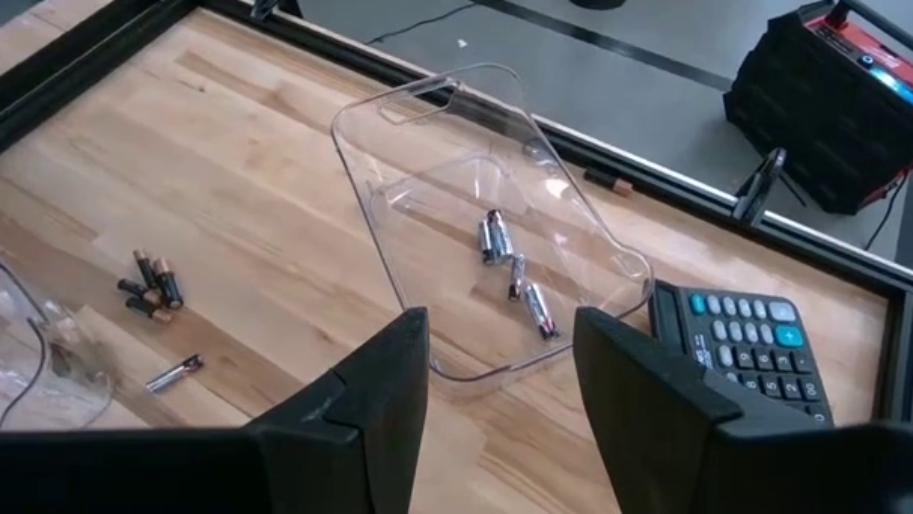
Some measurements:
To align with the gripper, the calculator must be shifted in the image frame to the left.
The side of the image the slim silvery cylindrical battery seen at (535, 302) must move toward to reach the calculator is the right.
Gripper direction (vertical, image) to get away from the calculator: up.
